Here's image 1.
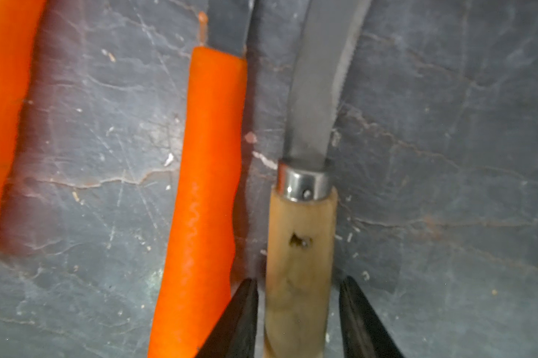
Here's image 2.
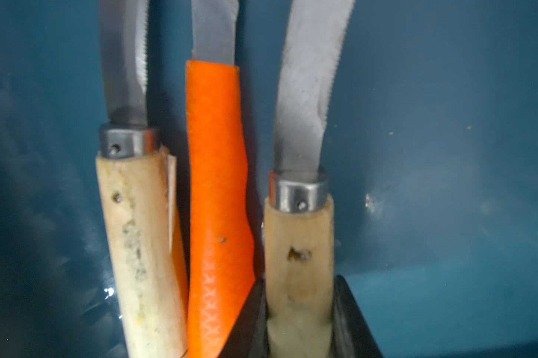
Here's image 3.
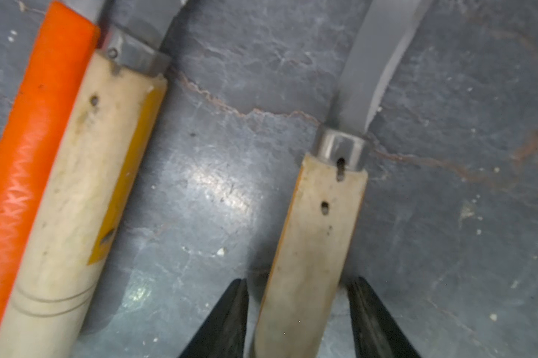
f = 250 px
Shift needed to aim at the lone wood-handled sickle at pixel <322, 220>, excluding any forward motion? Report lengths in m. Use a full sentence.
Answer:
Before approaching the lone wood-handled sickle at pixel <322, 220>, the arm must first move 0.006m to the right and 0.039m up.
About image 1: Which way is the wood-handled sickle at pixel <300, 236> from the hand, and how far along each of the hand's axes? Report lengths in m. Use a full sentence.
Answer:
For the jaws to reach the wood-handled sickle at pixel <300, 236>, they need to travel 0.000m to the left, 0.037m up and 0.010m back.
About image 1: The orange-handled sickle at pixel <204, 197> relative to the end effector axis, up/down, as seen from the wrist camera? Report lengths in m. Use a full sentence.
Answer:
The up/down move of the end effector in its own frame that lines it up with the orange-handled sickle at pixel <204, 197> is 0.042m up.
